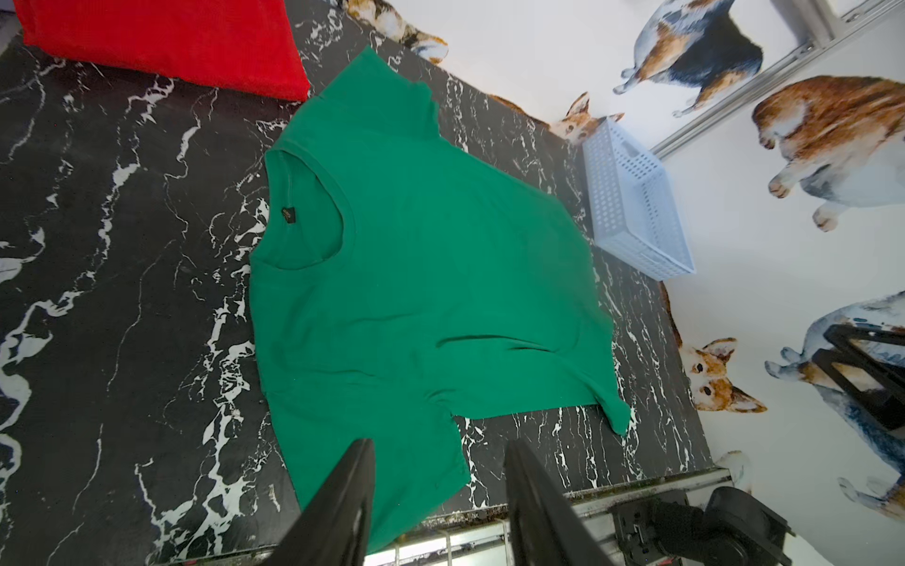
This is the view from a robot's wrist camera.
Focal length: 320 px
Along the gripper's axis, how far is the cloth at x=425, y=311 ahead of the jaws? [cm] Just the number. 29.3
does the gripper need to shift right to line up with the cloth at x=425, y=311 No.
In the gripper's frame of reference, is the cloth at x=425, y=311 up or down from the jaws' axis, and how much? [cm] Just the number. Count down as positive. 14.1
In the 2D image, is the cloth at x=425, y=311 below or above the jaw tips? Above.
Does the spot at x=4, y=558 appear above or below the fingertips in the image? Below.
